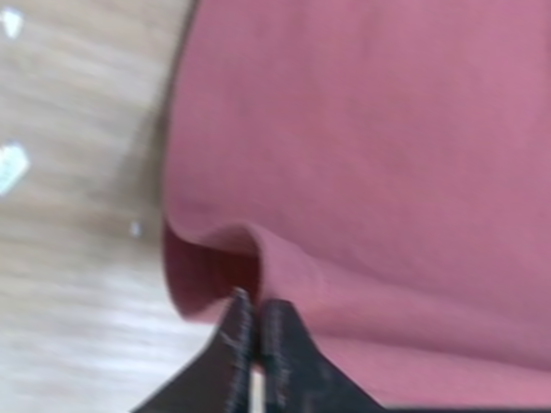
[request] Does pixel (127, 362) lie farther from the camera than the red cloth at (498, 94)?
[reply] no
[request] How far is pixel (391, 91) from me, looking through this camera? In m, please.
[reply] 0.281 m
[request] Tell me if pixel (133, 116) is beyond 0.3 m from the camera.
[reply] no
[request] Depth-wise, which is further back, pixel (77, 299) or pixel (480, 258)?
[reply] pixel (480, 258)
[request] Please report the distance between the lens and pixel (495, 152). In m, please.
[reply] 0.312 m
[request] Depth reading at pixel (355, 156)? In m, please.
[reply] 0.276 m
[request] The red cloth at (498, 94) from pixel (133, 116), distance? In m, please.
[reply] 0.172 m
